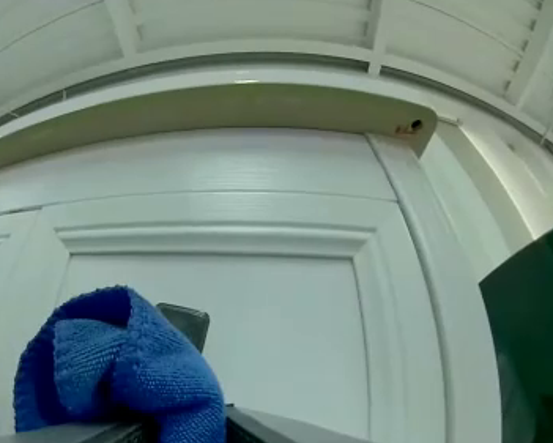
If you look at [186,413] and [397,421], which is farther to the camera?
[397,421]

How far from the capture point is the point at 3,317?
0.082 meters

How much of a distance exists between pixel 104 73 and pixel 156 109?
2398mm

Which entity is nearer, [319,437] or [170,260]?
[319,437]

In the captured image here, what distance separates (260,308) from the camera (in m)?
0.130

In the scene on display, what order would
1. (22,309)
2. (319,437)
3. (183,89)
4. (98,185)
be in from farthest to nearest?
(183,89) > (98,185) > (22,309) > (319,437)

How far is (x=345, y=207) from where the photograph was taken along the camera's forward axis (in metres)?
0.183

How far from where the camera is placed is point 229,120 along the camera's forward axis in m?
0.236

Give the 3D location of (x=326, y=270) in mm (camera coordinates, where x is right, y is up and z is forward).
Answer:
(32, -29, 152)

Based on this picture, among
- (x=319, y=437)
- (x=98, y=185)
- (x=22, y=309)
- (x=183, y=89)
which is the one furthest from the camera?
(x=183, y=89)

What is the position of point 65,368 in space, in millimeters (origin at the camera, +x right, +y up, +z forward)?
(-66, -45, 46)

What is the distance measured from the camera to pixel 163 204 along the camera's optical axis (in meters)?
0.160

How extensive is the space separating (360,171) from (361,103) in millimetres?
75

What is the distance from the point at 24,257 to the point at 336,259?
22.9 centimetres

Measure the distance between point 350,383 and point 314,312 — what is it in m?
0.043

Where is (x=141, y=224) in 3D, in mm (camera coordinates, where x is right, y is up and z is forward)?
(-90, 2, 146)

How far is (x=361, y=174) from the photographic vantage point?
0.708 ft

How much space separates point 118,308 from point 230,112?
0.693ft

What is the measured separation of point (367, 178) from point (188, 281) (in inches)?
6.57

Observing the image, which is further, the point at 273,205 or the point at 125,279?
the point at 273,205

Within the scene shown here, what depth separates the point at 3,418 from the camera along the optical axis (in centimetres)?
4.4

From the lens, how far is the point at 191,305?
0.124 m

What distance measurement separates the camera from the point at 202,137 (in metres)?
0.225
